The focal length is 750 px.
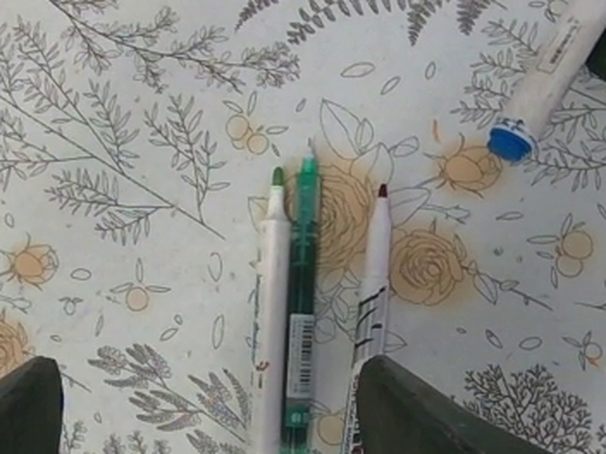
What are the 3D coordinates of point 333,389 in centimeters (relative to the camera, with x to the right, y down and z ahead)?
(1.0, 5.9, 27.1)

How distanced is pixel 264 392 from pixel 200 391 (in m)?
0.029

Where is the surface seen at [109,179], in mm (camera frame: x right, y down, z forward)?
(-78, -19, 294)

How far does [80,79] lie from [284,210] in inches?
4.04

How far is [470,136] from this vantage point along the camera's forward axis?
11.02 inches

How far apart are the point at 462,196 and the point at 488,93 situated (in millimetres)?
39

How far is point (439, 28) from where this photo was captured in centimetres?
28.7

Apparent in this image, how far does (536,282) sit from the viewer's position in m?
0.269

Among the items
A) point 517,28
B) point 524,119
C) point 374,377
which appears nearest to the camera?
point 374,377

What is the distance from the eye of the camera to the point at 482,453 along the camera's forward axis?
0.095m

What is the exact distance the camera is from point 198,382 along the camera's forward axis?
0.277 meters

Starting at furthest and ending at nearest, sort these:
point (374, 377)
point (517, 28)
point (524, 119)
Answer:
point (517, 28) > point (524, 119) > point (374, 377)

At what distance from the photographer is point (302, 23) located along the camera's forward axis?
0.294 meters

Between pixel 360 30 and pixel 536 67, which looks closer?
pixel 536 67

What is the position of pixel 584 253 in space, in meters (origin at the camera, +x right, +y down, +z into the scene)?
(0.096, 0.010, 0.269)

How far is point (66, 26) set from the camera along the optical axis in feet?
1.004

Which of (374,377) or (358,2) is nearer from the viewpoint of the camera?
(374,377)

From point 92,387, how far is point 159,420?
0.030 metres

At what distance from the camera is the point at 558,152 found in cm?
27.5

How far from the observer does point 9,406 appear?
107 mm

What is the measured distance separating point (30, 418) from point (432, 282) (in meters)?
0.181

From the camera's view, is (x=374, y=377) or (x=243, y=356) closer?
(x=374, y=377)
